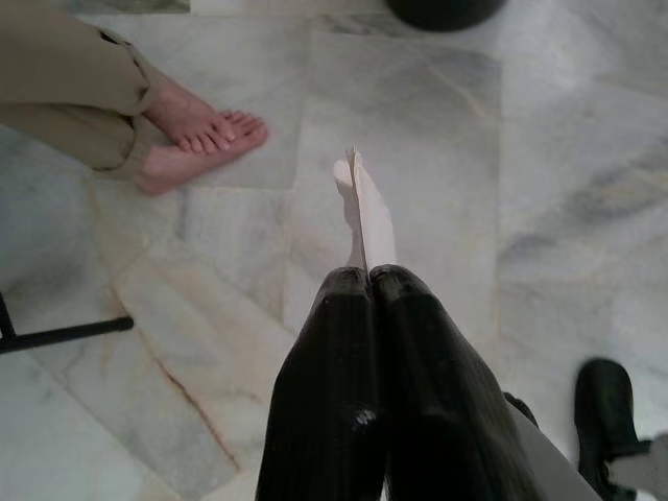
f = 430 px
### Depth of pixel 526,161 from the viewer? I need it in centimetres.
65.7

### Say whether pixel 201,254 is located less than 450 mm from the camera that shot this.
nope

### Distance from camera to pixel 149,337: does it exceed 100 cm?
nope

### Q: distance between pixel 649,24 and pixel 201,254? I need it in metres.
0.816

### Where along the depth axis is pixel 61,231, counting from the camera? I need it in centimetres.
82.3

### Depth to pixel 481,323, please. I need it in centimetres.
63.2

